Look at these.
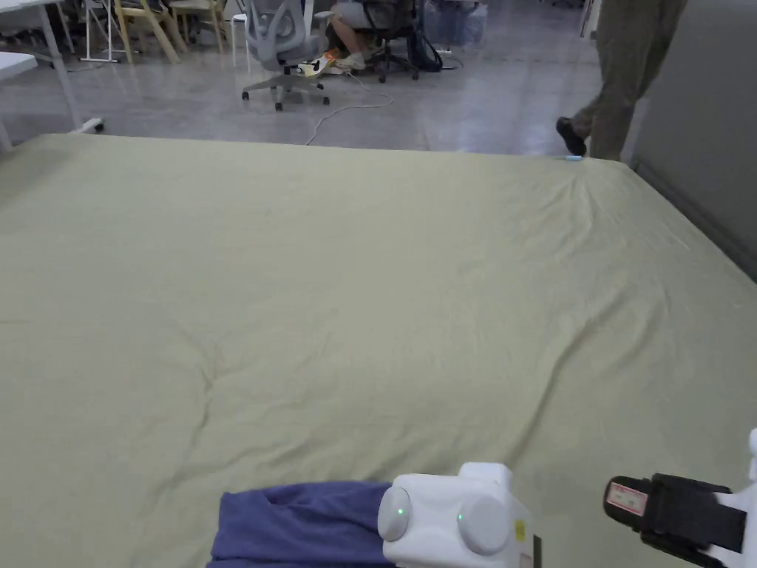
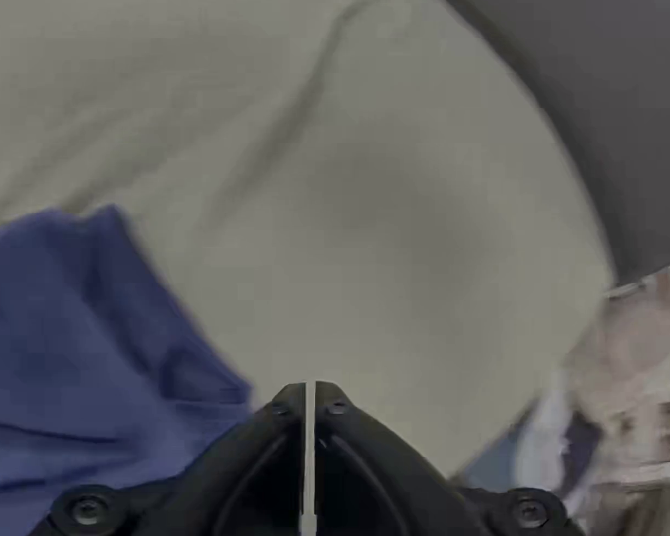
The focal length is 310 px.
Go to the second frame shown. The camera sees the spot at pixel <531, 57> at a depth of 51.0 cm.
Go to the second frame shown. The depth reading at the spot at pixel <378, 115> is 28.6 cm.
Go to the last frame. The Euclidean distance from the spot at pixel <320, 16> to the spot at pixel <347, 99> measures 17.3 cm.
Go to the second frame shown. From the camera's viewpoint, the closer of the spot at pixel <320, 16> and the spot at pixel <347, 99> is the spot at pixel <347, 99>.
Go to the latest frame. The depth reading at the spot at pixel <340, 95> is 26.9 cm.
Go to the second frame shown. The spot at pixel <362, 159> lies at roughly 25.7 cm from the camera.
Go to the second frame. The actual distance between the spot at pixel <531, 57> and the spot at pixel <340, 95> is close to 59.4 cm.
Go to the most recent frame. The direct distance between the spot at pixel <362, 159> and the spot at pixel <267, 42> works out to 16.1 cm.
